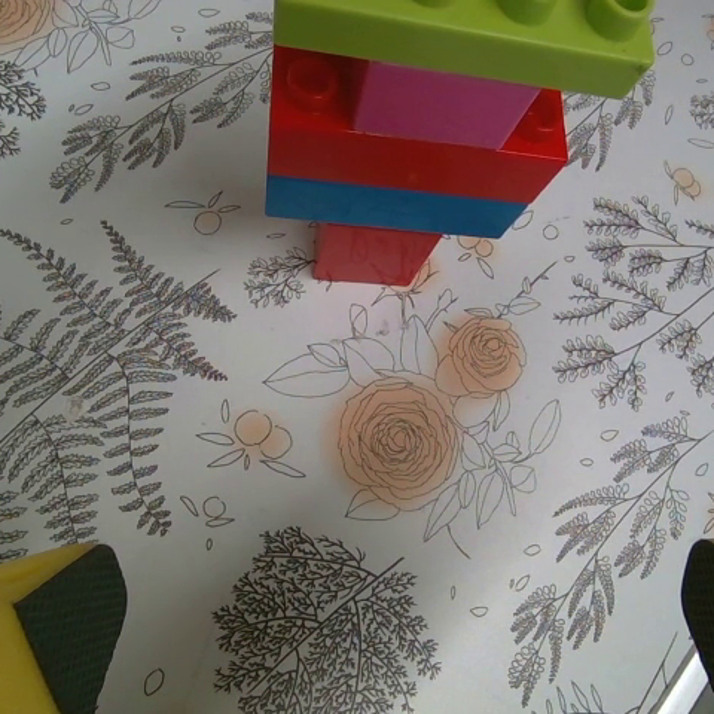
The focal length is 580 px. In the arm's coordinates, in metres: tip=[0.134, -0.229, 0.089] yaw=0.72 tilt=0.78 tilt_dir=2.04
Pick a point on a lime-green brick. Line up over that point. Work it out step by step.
Lime-green brick: pixel (568, 45)
Where the gripper would land: (336, 556)
Offset right in the picture ~ 0.022 m
Offset up in the picture ~ 0.082 m
Picture right, in the arm's axes = (cos(yaw), sin(yaw)) = (cos(0.72), sin(0.72)) = (0.752, 0.659)
Picture up, in the arm's axes = (-sin(yaw), cos(yaw)) = (-0.659, 0.752)
Move = offset right * picture right + offset up * picture up = 0.022 * (0.752, 0.659) + 0.082 * (-0.659, 0.752) = (-0.037, 0.076) m
New position = tip + move = (0.134, -0.229) + (-0.037, 0.076) = (0.097, -0.153) m
Length of the move = sqrt((-0.037)**2 + 0.076**2) = 0.085 m
Lined up already (within 0.02 m)? 0.085 >= 0.02, so no
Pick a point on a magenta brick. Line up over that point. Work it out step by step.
Magenta brick: pixel (406, 103)
Where the gripper would land: (336, 556)
Offset right in the picture ~ 0.000 m
Offset up in the picture ~ 0.081 m
Picture right, in the arm's axes = (cos(yaw), sin(yaw)) = (cos(0.72), sin(0.72)) = (0.752, 0.659)
Picture up, in the arm's axes = (-sin(yaw), cos(yaw)) = (-0.659, 0.752)
Move = offset right * picture right + offset up * picture up = 0.000 * (0.752, 0.659) + 0.081 * (-0.659, 0.752) = (-0.053, 0.061) m
New position = tip + move = (0.134, -0.229) + (-0.053, 0.061) = (0.081, -0.168) m
Length of the move = sqrt((-0.053)**2 + 0.061**2) = 0.081 m
Lined up already (within 0.02 m)? 0.081 >= 0.02, so no
